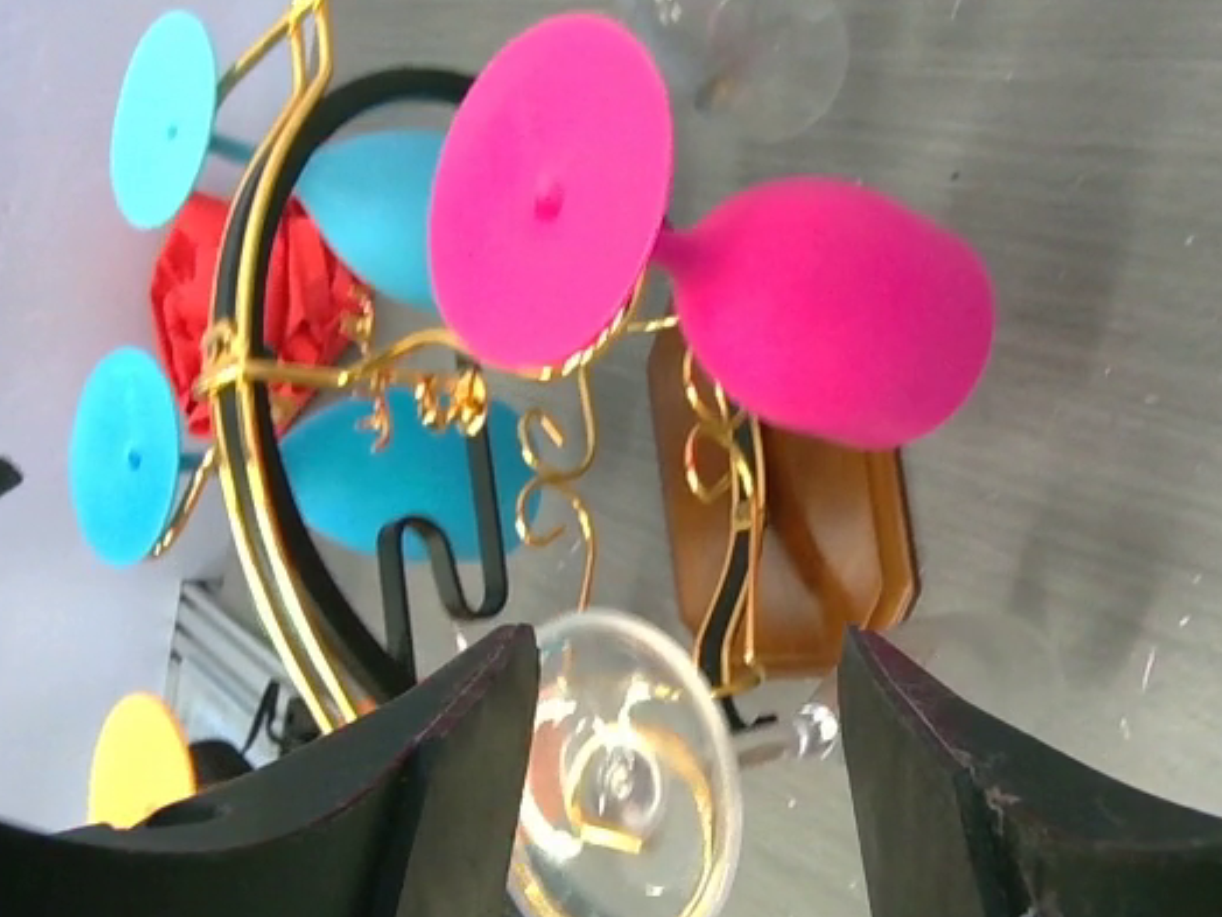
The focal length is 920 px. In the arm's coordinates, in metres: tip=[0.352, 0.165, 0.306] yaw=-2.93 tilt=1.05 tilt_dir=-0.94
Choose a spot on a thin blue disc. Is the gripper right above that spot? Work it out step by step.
Thin blue disc: pixel (129, 428)
Where the gripper would land: (1088, 601)
Gap right in the image ≈ -0.256 m
Gap up in the image ≈ 0.063 m
Image right, in the arm's axes = (cos(yaw), sin(yaw)) = (cos(-2.93), sin(-2.93)) = (-0.978, -0.210)
Image up, in the arm's axes = (-sin(yaw), cos(yaw)) = (0.210, -0.978)
Move = gap right × image right + gap up × image up = -0.256 × (-0.978, -0.210) + 0.063 × (0.210, -0.978) = (0.264, -0.008) m
Goal = tip + move = (0.352, 0.165) + (0.264, -0.008) = (0.616, 0.157) m
Length of the move = √(0.264² + (-0.008)²) = 0.264 m
Lined up (within 0.02 m)? 0.264 ≥ 0.02, so no
